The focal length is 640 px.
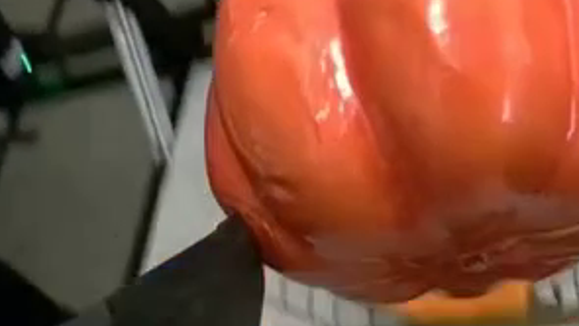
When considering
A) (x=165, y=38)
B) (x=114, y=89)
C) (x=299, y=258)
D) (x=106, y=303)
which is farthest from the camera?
(x=114, y=89)

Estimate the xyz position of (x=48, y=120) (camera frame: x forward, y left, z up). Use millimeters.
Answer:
(753, 262, 47)

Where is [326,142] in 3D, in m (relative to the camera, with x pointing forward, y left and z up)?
(0.087, -0.005, 0.003)

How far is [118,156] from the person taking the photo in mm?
662

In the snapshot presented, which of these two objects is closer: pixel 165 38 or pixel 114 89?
pixel 165 38

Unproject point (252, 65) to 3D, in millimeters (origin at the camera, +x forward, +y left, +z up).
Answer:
(91, 5, 14)

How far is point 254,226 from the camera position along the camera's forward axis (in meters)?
0.102

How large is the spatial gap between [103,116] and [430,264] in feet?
2.114

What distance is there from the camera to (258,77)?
0.090 m

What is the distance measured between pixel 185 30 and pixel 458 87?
0.576m

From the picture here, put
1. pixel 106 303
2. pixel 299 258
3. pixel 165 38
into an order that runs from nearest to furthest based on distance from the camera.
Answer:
pixel 106 303
pixel 299 258
pixel 165 38

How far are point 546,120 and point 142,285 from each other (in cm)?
5.5

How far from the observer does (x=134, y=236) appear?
1.955 ft

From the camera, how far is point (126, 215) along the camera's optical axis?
24.20 inches

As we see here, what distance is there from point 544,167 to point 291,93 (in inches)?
1.39

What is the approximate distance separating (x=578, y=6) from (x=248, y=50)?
4.6cm

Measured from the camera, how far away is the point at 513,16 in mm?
78

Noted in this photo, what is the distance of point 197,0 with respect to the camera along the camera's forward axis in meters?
0.630

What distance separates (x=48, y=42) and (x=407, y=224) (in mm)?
742

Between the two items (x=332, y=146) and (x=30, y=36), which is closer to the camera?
(x=332, y=146)

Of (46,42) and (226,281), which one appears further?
(46,42)

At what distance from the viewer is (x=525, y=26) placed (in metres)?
0.078

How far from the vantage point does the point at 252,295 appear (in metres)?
0.101
